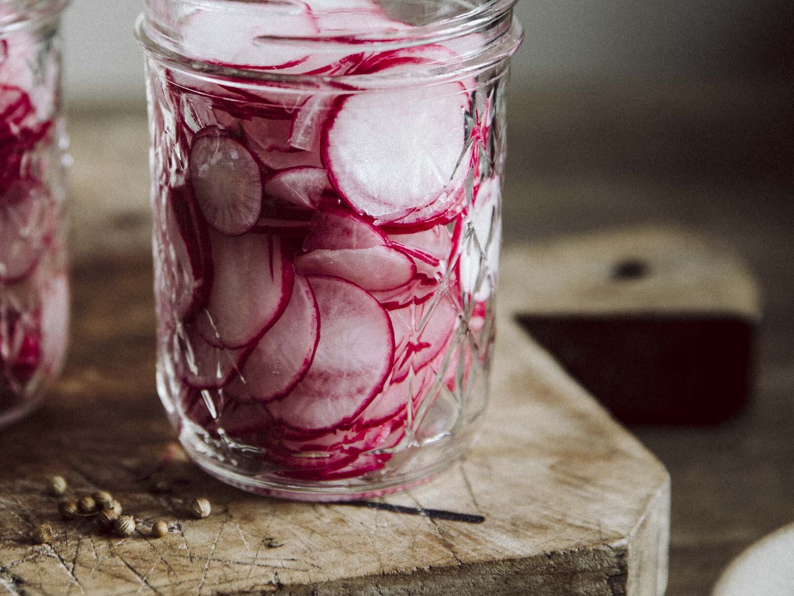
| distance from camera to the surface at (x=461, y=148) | 13.3 inches |
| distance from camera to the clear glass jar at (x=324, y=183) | 12.7 inches |
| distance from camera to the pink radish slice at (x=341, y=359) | 13.0 inches |
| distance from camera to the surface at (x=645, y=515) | 13.6 inches |
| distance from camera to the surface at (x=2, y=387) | 14.9 inches |
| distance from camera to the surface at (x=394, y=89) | 12.9 inches |
